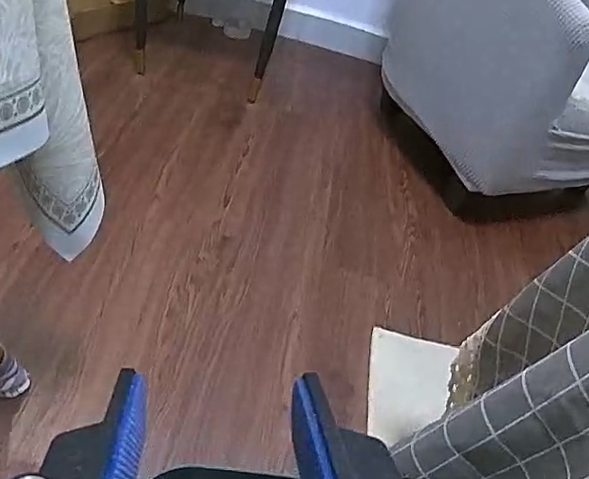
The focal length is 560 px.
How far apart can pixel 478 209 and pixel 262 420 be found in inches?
30.50

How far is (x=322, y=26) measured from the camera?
167.0 centimetres

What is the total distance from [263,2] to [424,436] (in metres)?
1.515

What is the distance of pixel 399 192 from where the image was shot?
3.988ft

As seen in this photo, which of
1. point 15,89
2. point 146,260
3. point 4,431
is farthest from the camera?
point 146,260

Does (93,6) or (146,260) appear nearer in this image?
(146,260)

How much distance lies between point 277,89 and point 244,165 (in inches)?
14.79

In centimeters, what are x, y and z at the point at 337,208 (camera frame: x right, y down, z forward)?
(8.7, -6.3, 111.9)

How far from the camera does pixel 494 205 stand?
128.3cm

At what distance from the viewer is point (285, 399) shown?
2.530 feet

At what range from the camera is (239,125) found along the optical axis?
125.8cm

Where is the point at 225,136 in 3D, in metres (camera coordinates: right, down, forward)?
(-0.151, -0.230, 1.210)

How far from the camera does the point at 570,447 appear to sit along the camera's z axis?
1.072 feet

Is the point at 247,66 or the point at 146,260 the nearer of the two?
the point at 146,260

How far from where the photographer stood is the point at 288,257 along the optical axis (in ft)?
3.219

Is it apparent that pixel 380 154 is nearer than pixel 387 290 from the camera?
No

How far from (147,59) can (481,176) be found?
2.962ft

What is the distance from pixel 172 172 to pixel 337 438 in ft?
3.351

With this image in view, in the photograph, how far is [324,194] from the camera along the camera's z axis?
3.745 feet

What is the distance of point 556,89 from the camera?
91.8cm

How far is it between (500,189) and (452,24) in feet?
1.175

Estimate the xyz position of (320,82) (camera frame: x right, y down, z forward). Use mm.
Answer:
(79, -439, 1520)

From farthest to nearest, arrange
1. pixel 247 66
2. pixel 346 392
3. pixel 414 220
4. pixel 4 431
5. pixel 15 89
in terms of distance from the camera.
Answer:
pixel 247 66 → pixel 414 220 → pixel 346 392 → pixel 4 431 → pixel 15 89
